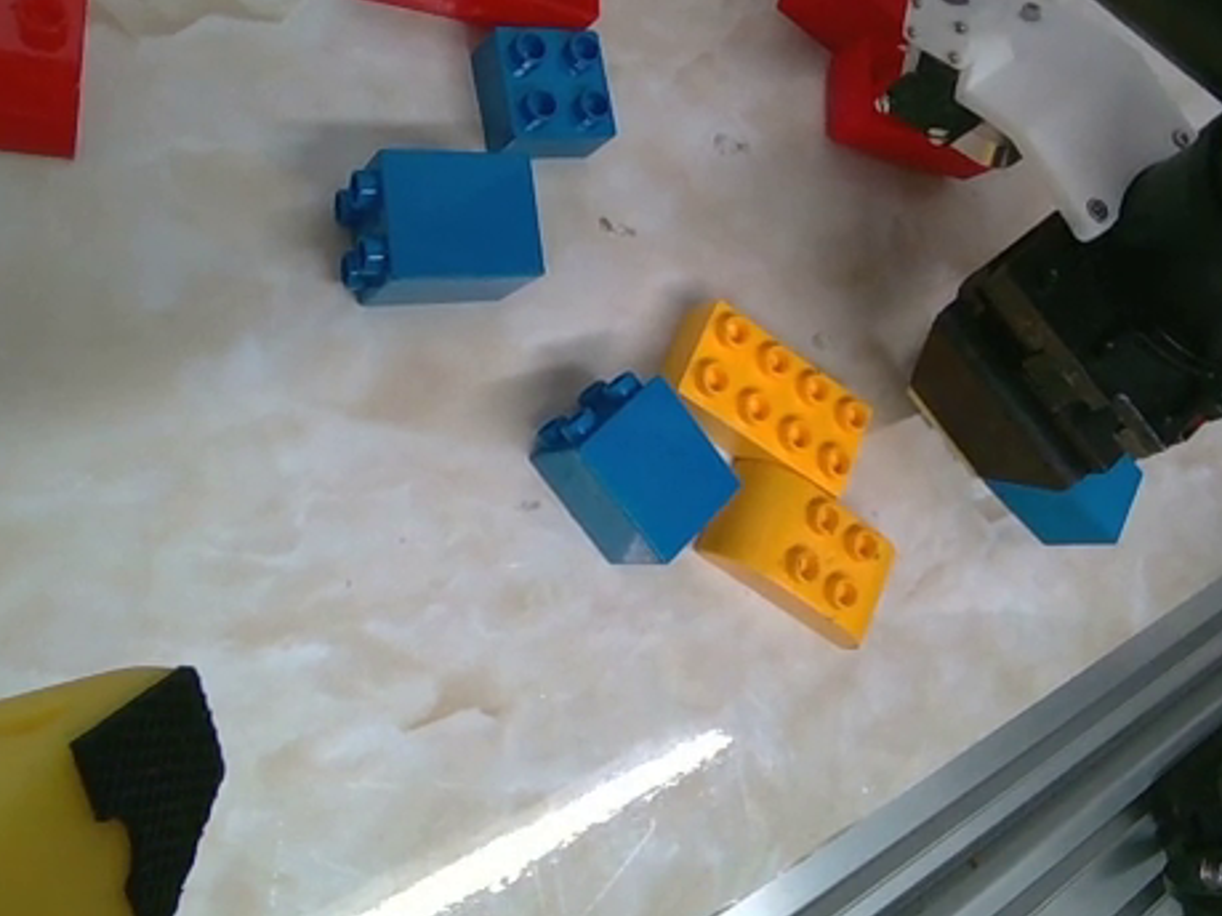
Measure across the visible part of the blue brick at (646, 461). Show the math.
True size ≈ 4.3 cm
Edges: (573, 518), (697, 422)
Size in the image = √((697 − 573)² + (518 − 422)²) = 157 px
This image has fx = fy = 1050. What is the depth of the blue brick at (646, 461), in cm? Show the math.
Distance from the camera = focal length × true size ÷ size in the image = 1050 × 4.3 ÷ 157 = 28.8 cm
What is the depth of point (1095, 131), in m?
0.270
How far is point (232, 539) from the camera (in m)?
0.242
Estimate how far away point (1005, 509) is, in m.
0.378
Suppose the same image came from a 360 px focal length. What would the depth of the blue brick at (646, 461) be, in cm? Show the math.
Distance from the camera = focal length × true size ÷ size in the image = 360 × 4.3 ÷ 157 = 9.9 cm
